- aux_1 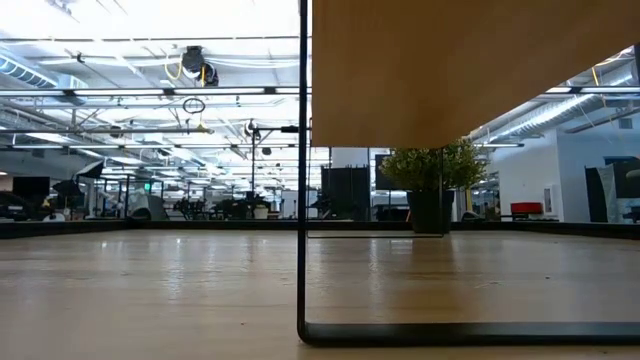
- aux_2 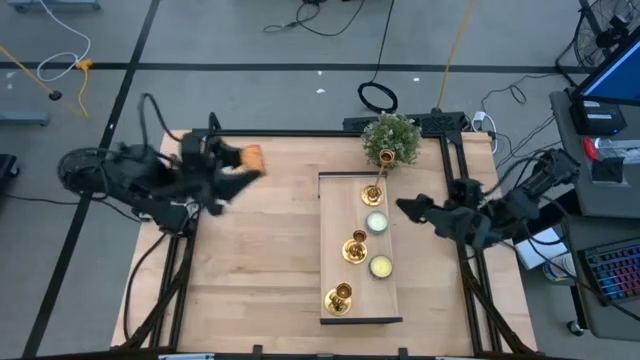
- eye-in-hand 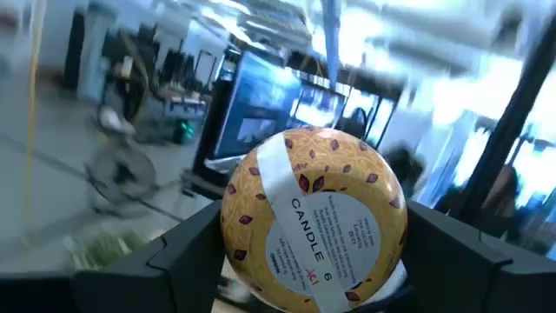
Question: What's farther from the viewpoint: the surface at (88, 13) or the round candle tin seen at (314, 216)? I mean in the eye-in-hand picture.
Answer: I'd go with the surface at (88, 13).

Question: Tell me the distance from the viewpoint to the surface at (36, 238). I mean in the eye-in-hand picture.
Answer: About 6.5 feet from the camera.

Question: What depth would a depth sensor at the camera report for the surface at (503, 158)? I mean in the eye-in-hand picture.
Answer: 1.9 feet, roughly.

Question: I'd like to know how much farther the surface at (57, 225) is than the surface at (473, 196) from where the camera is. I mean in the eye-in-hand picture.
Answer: By about 5.2 feet.

